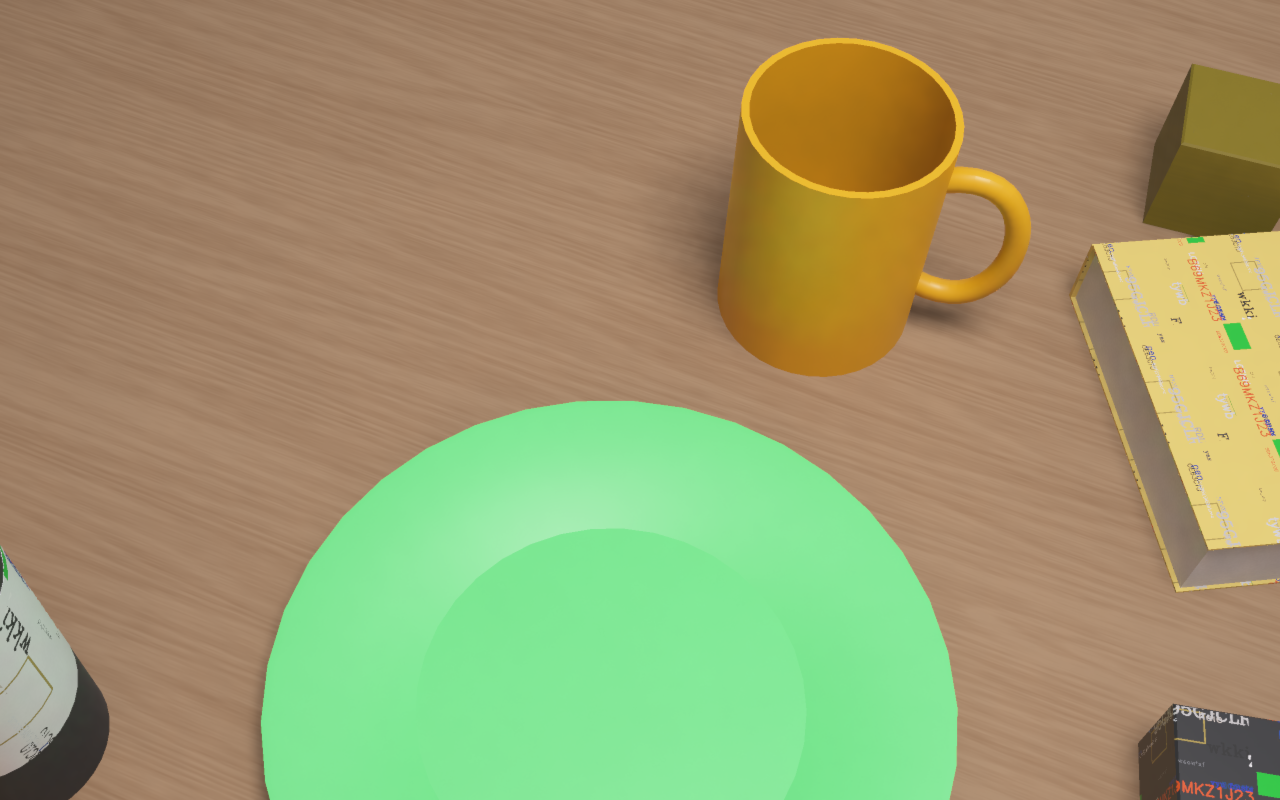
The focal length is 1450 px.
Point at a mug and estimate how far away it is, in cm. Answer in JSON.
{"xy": [841, 248], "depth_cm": 54.0}
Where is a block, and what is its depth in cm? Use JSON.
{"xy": [1217, 157], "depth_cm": 62.0}
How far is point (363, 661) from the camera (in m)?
0.519
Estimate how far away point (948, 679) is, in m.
0.518
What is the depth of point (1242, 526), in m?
0.535
